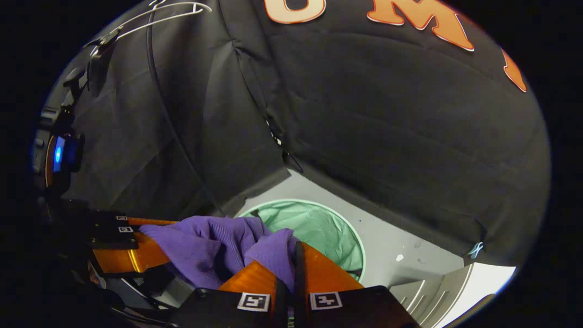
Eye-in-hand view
Let me know the depth of the spot at column 396, row 106. Use inches. A rough figure will do. Spell it out.
nineteen inches

What's the camera depth reading for the spot at column 359, row 161? Use inches. A rough figure will do. Spell it out.
twenty-seven inches

Hey, which is nearer the camera, the spot at column 249, row 193 or the spot at column 414, row 162?
the spot at column 414, row 162

Which is the closer of the two, the spot at column 216, row 116 or the spot at column 420, row 84?
the spot at column 420, row 84

How far apart are the spot at column 359, row 161 and the spot at column 420, row 84 in real space, point to point? Use inches. A rough figure will do. Spell it out.
seventeen inches

